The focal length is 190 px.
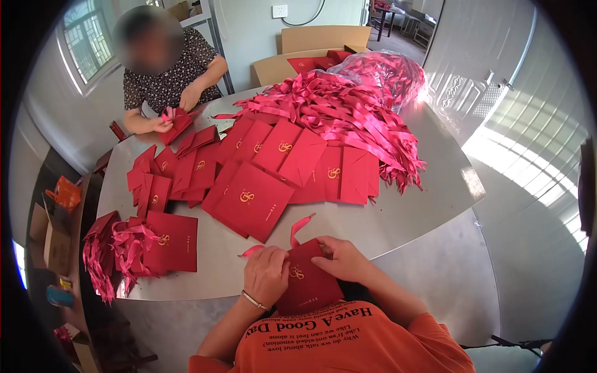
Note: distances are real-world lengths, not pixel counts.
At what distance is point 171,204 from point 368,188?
533 millimetres

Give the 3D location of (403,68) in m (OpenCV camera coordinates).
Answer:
(0.382, -0.461, 0.548)

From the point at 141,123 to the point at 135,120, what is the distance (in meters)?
0.098

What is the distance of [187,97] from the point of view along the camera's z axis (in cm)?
56.6

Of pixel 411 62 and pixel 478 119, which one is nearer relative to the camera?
pixel 411 62

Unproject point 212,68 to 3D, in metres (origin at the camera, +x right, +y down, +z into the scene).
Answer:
(-0.403, -0.536, 0.662)

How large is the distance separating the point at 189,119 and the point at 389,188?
0.698m

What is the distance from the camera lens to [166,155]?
0.505 meters

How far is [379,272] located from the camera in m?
0.293

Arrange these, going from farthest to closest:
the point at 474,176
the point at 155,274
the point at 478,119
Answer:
the point at 478,119 > the point at 474,176 > the point at 155,274

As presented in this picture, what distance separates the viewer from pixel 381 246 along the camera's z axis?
1.503ft

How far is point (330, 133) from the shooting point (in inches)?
18.89

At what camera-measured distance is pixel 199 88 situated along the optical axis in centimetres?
59.7

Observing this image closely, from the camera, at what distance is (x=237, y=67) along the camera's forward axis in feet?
3.438

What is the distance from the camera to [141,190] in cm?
43.1

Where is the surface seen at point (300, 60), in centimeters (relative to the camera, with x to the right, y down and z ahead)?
(-1.4, -72.5, 90.4)

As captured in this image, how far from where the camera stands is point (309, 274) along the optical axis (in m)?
0.360

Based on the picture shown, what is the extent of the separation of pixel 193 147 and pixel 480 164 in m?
1.883

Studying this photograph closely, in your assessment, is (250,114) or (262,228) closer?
(262,228)

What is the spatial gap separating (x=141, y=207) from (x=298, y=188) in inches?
18.65

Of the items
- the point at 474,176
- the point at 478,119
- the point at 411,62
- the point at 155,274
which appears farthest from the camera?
the point at 478,119

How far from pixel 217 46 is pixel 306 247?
1.246 m
